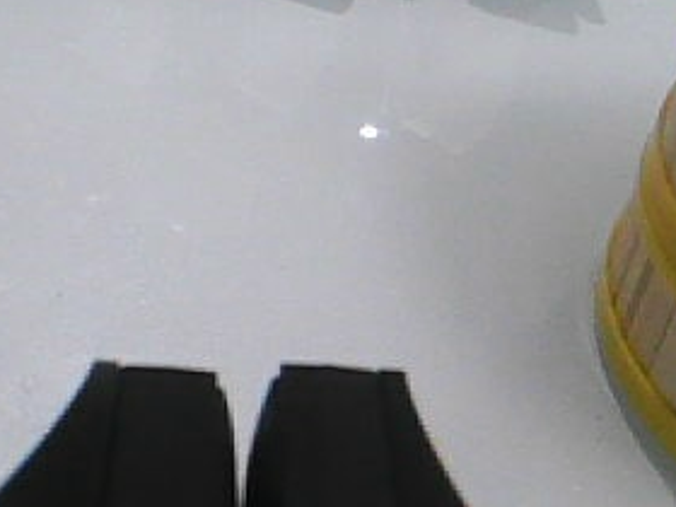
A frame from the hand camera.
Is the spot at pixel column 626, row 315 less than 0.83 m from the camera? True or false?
True.
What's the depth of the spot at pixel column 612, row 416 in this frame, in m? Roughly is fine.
0.42 m.
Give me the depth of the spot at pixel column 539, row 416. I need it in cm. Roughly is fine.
42 cm.
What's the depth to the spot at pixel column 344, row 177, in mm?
504 mm.
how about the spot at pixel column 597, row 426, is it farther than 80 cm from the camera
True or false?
False.
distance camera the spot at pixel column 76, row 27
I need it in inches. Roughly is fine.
22 in.
